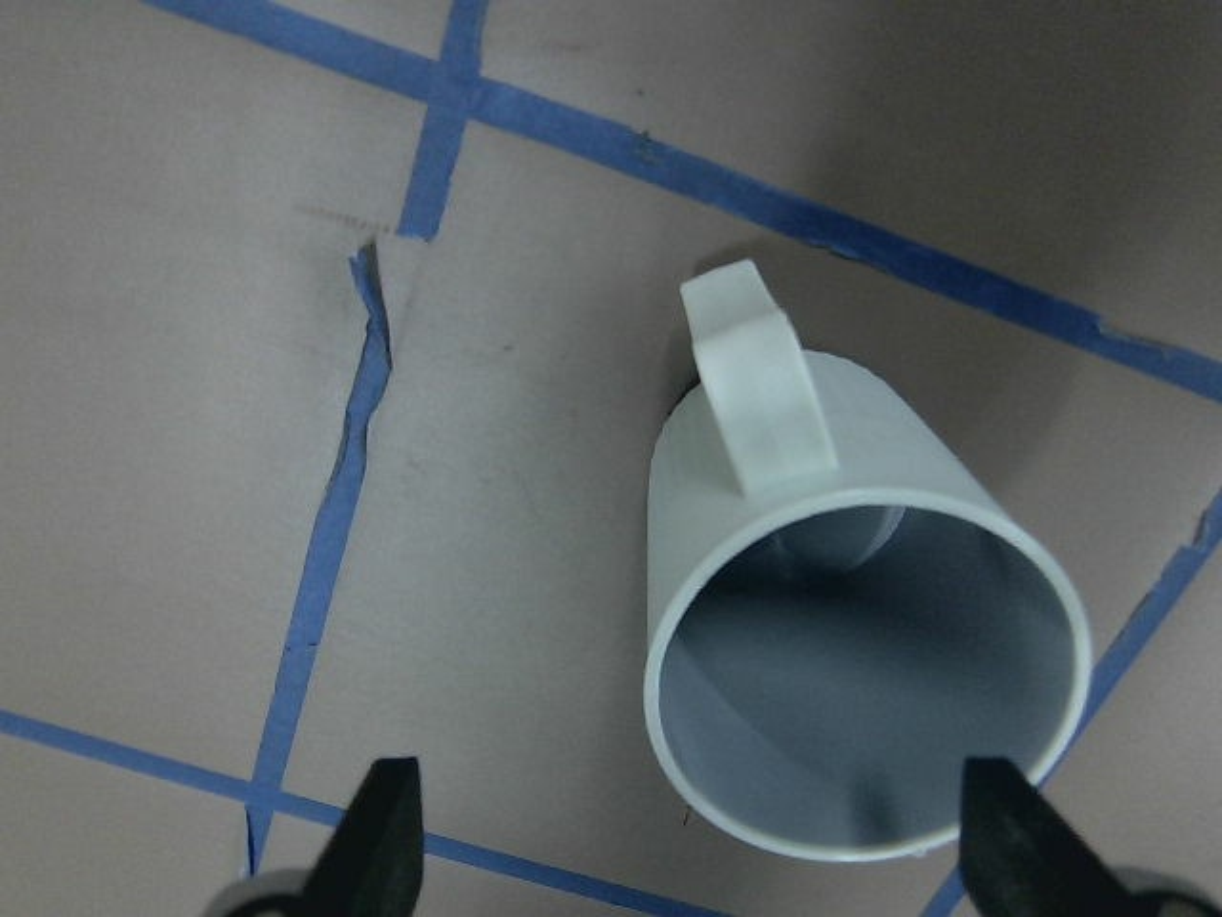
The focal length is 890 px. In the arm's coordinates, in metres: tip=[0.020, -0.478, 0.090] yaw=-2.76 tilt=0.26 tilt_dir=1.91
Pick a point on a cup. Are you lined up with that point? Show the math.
Cup: at (863, 629)
Spot straight below the gripper: (680, 732)
Error right in the image ≈ 0.053 m
Error up in the image ≈ -0.018 m, ignoring height (the point only appears above the landing spot because of the viewpoint)
Image right, in the arm's axes = (cos(yaw), sin(yaw)) = (cos(-2.76), sin(-2.76)) = (-0.928, -0.372)
Image up, in the arm's axes = (-sin(yaw), cos(yaw)) = (0.372, -0.928)
Move = error right × image right + error up × image up = 0.053 × (-0.928, -0.372) + (-0.018) × (0.372, -0.928) = (-0.056, -0.003) m
Target = tip + move = (0.020, -0.478) + (-0.056, -0.003) = (-0.036, -0.481) m
Distance to move = √((-0.056)² + (-0.003)²) = 0.056 m
Lined up (within 0.02 m)? 0.056 ≥ 0.02, so no
